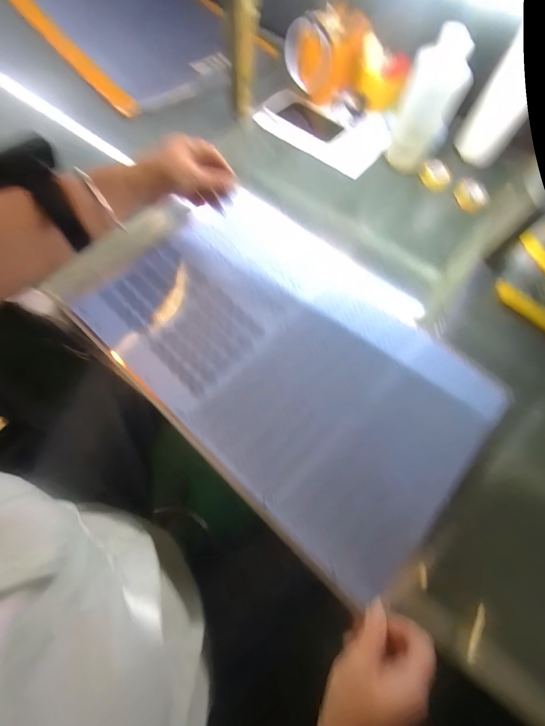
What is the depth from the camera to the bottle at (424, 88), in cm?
49.8
